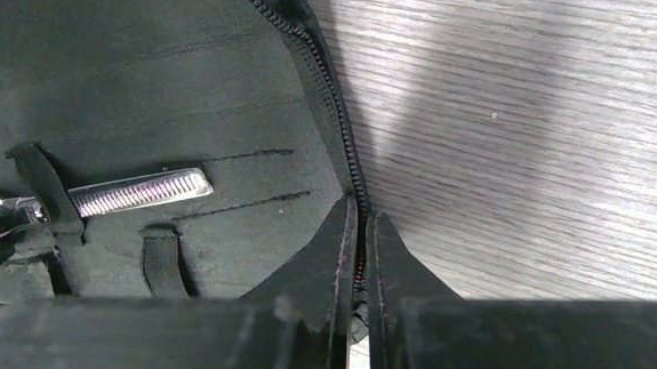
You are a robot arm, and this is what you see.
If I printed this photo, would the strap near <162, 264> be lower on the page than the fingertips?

Yes.

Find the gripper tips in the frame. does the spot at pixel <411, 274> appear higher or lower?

The spot at pixel <411, 274> is lower in the frame.

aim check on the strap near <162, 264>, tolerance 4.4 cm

no

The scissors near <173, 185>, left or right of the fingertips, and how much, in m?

Should be 0.064 m left.

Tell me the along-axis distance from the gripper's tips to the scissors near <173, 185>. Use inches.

Around 0.7 in forward.

